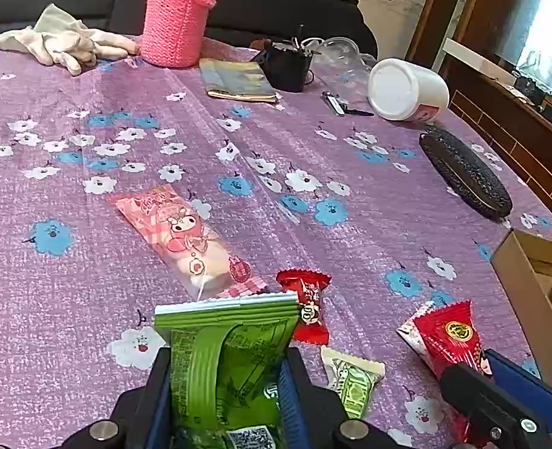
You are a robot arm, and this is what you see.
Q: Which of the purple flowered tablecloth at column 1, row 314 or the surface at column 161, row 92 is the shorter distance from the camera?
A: The purple flowered tablecloth at column 1, row 314.
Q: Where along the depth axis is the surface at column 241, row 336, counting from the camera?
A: Around 4.1 inches.
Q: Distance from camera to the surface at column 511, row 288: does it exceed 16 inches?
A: No.
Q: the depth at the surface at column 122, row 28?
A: Around 43.3 inches.
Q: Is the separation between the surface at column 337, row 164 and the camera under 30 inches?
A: Yes.
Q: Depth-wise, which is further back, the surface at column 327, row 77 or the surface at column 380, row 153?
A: The surface at column 327, row 77.
